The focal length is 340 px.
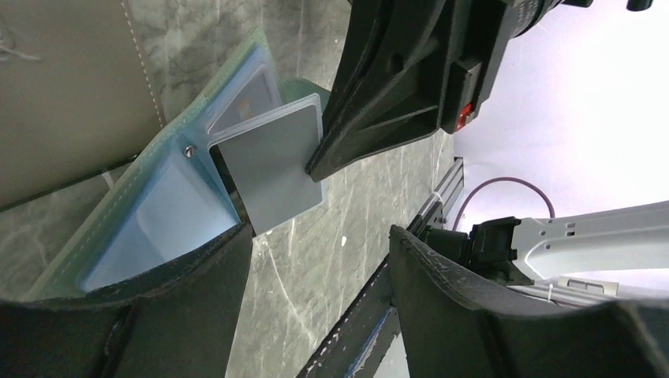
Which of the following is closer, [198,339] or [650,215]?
[198,339]

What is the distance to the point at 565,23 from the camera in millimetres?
541

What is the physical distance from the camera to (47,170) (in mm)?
120

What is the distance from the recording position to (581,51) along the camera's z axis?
0.55m

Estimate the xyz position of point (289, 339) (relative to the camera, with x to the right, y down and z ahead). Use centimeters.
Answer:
(-3.6, 11.9, 27.2)

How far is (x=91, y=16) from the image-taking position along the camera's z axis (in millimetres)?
119

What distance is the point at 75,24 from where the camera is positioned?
4.56 inches

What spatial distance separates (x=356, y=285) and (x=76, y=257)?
0.27 metres

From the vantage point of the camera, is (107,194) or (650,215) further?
(650,215)

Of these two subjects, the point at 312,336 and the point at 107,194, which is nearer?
the point at 107,194

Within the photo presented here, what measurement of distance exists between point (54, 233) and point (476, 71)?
0.20 metres

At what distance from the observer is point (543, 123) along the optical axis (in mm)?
616

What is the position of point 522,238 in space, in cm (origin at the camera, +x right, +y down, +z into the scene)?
(22.9, 5.7, 40.9)

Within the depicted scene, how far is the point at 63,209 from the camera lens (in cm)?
13.8

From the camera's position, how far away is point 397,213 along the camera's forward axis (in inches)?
17.46

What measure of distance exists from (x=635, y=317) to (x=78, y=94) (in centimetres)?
15.7

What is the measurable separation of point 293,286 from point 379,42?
0.19m

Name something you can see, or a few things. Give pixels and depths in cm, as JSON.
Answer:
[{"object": "thin pale grey card", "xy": [271, 168], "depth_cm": 17.9}]
